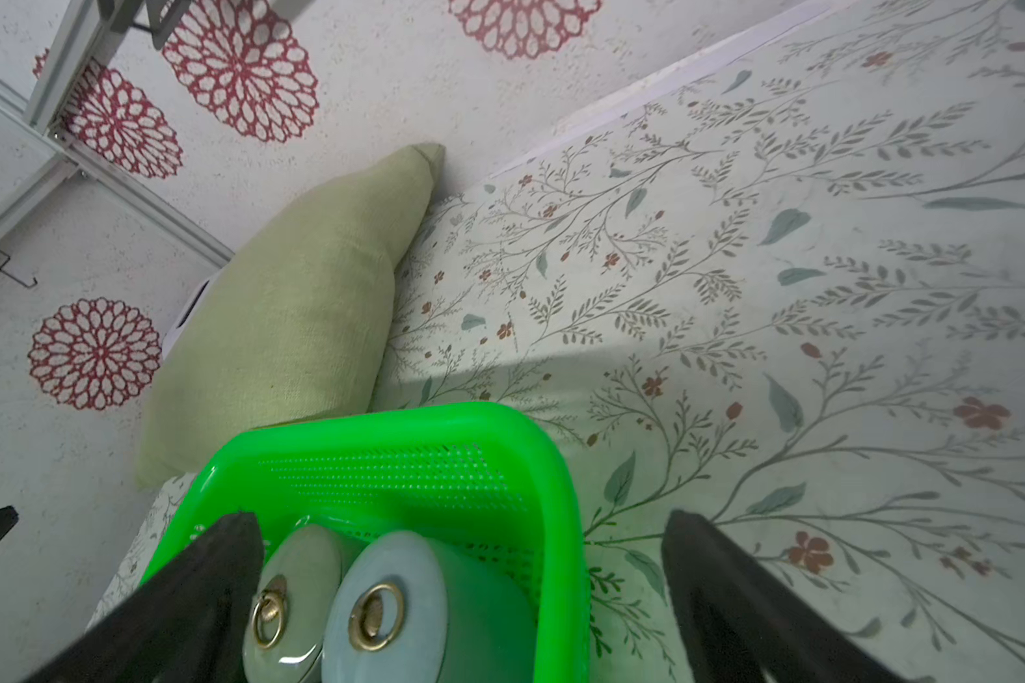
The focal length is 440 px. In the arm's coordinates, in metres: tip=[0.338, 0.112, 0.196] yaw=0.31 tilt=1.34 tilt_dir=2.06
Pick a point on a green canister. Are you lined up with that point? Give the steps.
Green canister: at (304, 572)
Going straight down, the gripper lands at: (712, 672)
Error right in the picture: about -0.184 m
Error up in the picture: about 0.044 m
Picture right, in the arm's axes = (cos(yaw), sin(yaw)) = (cos(0.31), sin(0.31)) = (0.952, 0.305)
Picture up, in the arm's axes = (-sin(yaw), cos(yaw)) = (-0.305, 0.952)
Move = error right * picture right + error up * picture up = -0.184 * (0.952, 0.305) + 0.044 * (-0.305, 0.952) = (-0.189, -0.014) m
Target = tip + move = (0.338, 0.112) + (-0.189, -0.014) = (0.149, 0.098) m
Length of the move = sqrt((-0.189)^2 + (-0.014)^2) = 0.190 m
Lined up (within 0.02 m)? 0.190 >= 0.02, so no
